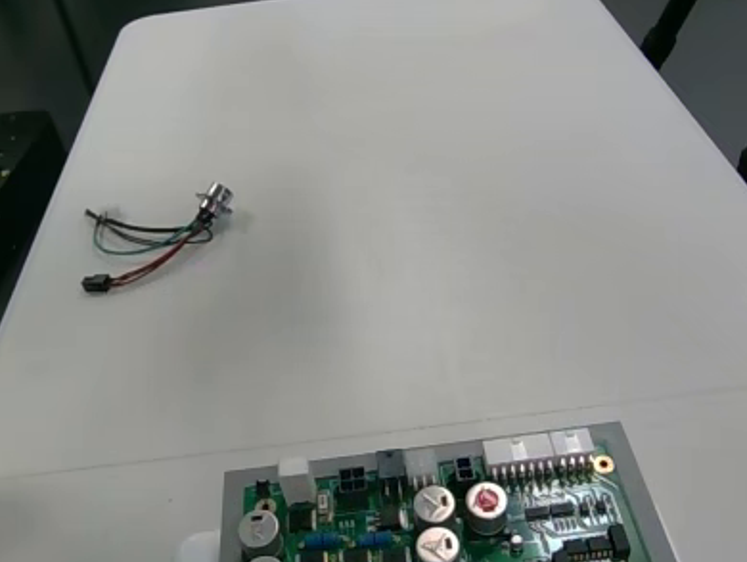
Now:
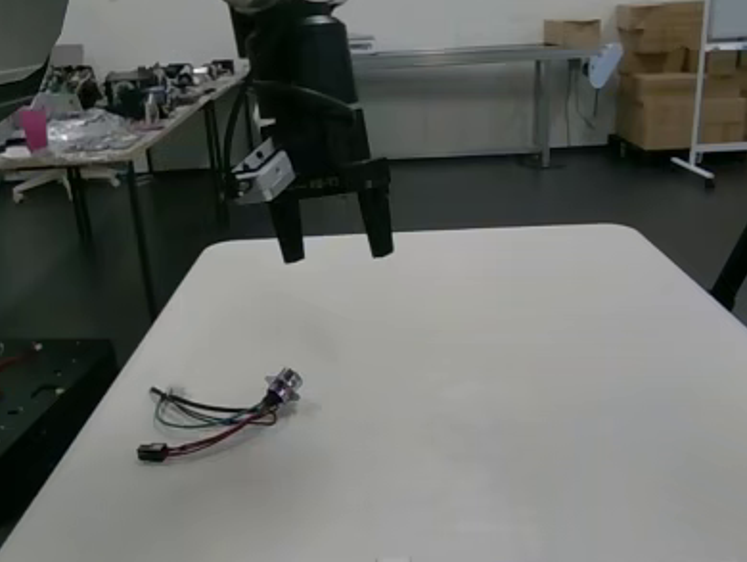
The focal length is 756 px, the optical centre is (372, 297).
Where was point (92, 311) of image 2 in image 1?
[22, 75]
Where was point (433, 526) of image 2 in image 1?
[361, 341]
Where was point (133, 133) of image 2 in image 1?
out of view
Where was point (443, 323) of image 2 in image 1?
[372, 109]
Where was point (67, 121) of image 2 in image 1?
out of view
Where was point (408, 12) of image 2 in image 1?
out of view
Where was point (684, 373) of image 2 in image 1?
[605, 153]
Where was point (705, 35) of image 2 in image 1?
out of view
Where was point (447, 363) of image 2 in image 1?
[375, 159]
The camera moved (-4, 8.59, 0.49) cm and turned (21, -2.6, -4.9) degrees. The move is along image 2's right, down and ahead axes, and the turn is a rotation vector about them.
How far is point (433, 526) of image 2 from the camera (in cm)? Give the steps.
In image 1: (361, 341)
Lens distortion: small
With the camera's turn undone = (361, 341) rotated by (-21, 2.6, 4.9) degrees = (379, 639)
Shift in y = 639 - 526 = 113 px
Pixels from centre = 639 - 297 = 342 px
Depth = (focal length * move down - pixels from centre * move ahead) / shift = (756 * 8.59 - 342 * 0.49) / 113 = (6494.04 - 167.58) / 113 = 6326.46 / 113 = 56.0 cm
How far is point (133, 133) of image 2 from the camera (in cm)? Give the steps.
In image 1: out of view, so can't triangulate
Estimated depth ≈ 274.4 cm
